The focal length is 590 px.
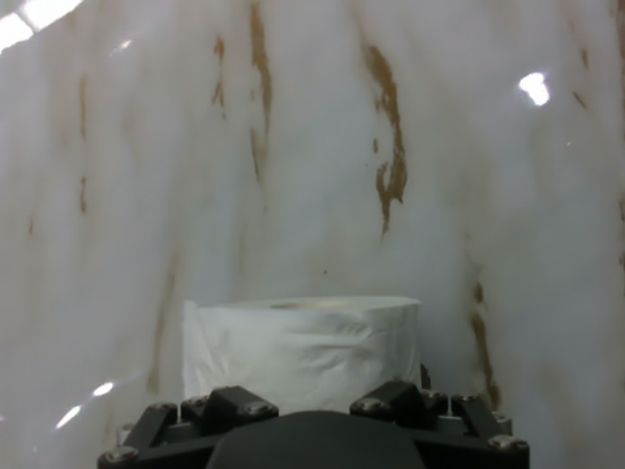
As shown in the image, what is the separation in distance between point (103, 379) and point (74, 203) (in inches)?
4.09

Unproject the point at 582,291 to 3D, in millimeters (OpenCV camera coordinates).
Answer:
(153, 32, 332)

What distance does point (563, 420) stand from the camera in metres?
0.33

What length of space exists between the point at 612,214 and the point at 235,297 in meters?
0.22

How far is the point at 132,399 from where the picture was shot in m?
0.35

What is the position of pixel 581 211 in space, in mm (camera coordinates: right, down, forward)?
(153, -13, 332)

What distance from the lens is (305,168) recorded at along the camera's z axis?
34.2 centimetres

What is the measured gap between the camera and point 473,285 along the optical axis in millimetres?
335

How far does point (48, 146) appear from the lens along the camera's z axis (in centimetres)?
35.1

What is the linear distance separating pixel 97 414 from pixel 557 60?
1.099 ft

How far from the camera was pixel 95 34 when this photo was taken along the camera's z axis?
0.35 metres

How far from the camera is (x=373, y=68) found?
0.34m

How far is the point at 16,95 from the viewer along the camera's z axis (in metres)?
0.35

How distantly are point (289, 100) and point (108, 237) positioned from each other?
0.13 m

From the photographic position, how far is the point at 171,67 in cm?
34.7

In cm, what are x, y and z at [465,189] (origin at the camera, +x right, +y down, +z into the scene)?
(8.8, -2.6, 33.6)

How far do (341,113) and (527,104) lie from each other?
107mm

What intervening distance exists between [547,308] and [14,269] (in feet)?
1.01
